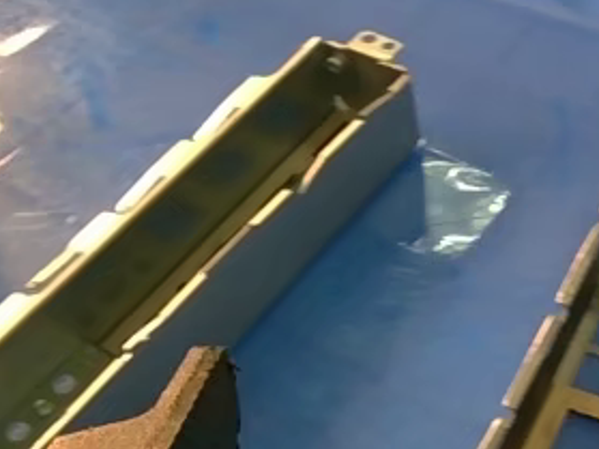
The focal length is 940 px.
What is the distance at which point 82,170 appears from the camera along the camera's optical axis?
0.281 m

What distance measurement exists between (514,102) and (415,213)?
49mm

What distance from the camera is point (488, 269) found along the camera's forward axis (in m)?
0.232

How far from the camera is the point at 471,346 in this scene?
21.7 centimetres

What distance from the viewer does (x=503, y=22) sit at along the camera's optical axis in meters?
0.292

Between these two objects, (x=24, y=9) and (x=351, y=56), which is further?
(x=24, y=9)

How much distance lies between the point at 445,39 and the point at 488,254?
85 mm

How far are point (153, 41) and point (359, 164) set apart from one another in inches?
4.01

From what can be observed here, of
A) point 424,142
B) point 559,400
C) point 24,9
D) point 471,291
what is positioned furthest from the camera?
point 24,9

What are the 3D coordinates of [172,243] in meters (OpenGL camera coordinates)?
(-0.029, -0.005, -0.235)

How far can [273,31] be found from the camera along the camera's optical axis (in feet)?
1.008

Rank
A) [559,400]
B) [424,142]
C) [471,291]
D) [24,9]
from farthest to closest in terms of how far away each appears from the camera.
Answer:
[24,9] > [424,142] > [471,291] > [559,400]

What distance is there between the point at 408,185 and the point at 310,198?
3.5cm

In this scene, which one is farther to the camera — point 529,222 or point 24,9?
point 24,9

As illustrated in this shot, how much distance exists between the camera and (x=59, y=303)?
21.6 cm

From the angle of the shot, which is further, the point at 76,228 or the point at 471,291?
the point at 76,228

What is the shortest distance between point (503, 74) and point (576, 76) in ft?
0.071

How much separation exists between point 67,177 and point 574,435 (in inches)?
6.35

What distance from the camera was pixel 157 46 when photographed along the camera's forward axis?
31.3cm

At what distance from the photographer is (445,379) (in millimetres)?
213

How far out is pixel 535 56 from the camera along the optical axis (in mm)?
279

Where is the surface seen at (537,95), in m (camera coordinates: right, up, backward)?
(0.069, 0.037, -0.268)

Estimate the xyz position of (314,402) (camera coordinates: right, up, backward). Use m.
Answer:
(0.004, -0.041, -0.215)
